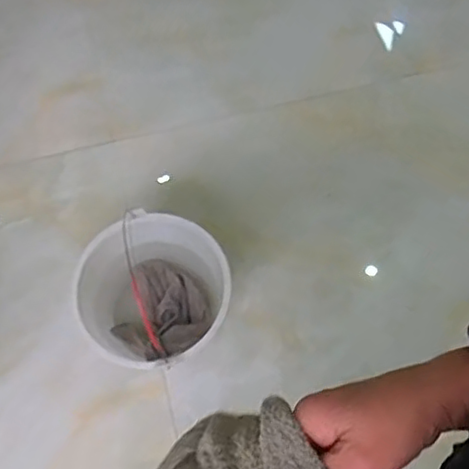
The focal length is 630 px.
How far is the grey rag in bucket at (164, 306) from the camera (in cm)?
123.7
